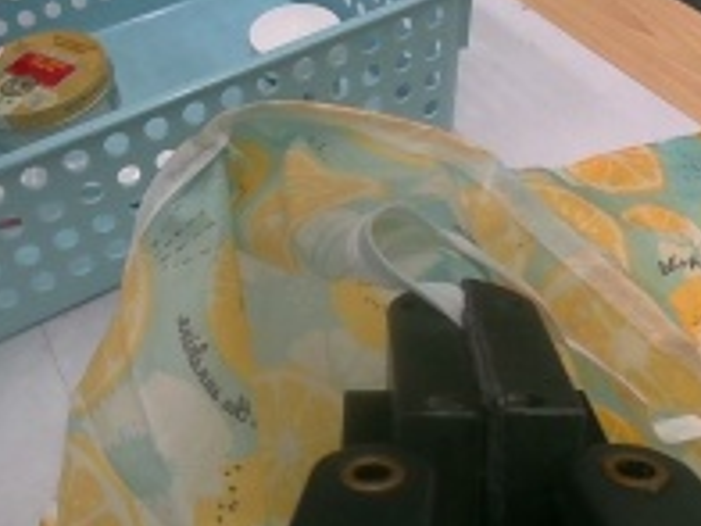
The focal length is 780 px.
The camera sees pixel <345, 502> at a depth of 6.6cm.
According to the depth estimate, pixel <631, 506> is 6.5cm from the camera.
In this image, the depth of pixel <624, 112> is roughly 38.0cm.
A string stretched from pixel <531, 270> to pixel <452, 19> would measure 19.4cm.
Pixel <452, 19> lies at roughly 31.8cm from the camera.
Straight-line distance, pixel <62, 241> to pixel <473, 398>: 24.5cm.
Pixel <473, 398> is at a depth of 8.3cm.
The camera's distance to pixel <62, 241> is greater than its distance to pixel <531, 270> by 14.3cm.
